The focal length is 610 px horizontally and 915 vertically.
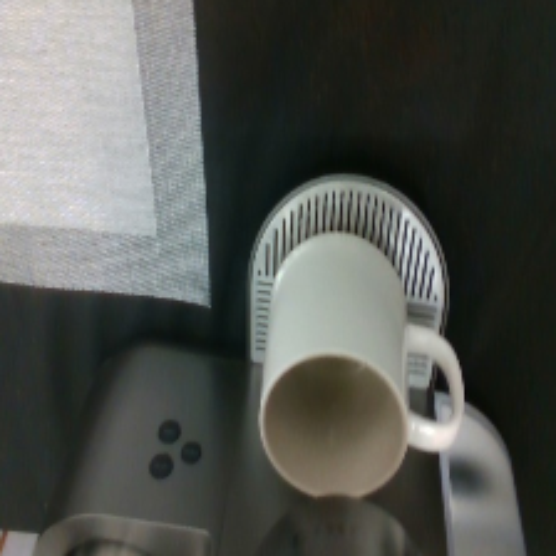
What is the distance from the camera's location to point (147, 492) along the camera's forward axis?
0.42 m

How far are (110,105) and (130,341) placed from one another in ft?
0.48

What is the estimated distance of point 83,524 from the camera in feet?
1.38

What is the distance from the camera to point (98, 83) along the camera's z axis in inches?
17.18

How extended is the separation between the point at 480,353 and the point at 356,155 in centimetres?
15.6

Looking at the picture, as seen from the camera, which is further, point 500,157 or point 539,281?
point 539,281

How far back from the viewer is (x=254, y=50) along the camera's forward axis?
411mm

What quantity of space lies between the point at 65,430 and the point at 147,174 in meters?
0.22

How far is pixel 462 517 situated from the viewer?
455 mm

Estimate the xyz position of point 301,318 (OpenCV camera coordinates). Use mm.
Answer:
(9, 17, 388)

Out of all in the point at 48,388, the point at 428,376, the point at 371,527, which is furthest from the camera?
the point at 48,388

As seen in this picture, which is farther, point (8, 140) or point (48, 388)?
point (48, 388)

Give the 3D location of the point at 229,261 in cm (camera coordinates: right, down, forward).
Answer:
(-4.6, -0.9, 48.4)

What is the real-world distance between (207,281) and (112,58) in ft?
0.45

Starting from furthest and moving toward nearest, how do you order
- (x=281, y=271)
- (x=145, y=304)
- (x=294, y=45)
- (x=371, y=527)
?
(x=145, y=304) > (x=281, y=271) > (x=294, y=45) > (x=371, y=527)

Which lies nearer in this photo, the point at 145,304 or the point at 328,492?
the point at 328,492

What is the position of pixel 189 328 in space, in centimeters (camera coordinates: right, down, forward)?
(-8.2, 2.8, 51.5)

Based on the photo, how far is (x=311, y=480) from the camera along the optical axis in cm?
42.5

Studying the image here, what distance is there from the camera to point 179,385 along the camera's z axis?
48.2 centimetres

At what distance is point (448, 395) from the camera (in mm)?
490

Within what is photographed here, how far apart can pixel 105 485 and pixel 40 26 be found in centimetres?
21.6

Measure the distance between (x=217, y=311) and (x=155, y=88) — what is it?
0.441 feet

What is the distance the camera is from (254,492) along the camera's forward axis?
0.43 metres
